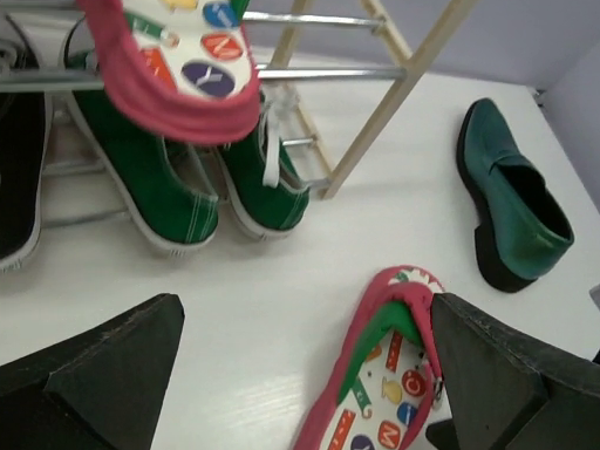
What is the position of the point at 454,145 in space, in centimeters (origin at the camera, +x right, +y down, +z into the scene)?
(22.9, -11.7, 67.7)

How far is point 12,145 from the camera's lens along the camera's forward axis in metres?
0.359

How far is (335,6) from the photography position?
0.607m

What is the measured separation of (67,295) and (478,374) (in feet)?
1.211

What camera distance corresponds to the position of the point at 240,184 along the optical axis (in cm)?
42.3

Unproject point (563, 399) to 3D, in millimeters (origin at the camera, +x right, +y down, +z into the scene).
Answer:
(40, 27, 66)

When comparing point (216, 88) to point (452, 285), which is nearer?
point (216, 88)

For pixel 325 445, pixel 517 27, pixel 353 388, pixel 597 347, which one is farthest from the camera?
pixel 517 27

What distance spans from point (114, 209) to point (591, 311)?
616 mm

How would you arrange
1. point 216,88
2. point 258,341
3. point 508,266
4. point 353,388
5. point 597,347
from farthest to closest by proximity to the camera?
point 597,347, point 508,266, point 258,341, point 353,388, point 216,88

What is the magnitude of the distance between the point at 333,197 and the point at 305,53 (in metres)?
0.242

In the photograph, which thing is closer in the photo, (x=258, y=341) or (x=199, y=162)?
(x=199, y=162)

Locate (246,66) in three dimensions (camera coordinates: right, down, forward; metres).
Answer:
(-0.029, -0.088, 0.263)

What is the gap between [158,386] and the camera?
0.429ft

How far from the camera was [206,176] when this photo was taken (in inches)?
15.01

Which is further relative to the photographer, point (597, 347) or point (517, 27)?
point (517, 27)

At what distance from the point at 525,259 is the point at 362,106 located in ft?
0.980

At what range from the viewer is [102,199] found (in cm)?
43.7

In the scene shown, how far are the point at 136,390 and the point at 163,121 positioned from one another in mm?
163

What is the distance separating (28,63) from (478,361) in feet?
1.436

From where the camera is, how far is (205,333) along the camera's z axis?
0.410m

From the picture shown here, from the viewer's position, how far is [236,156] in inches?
16.70

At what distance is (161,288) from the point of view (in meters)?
0.417
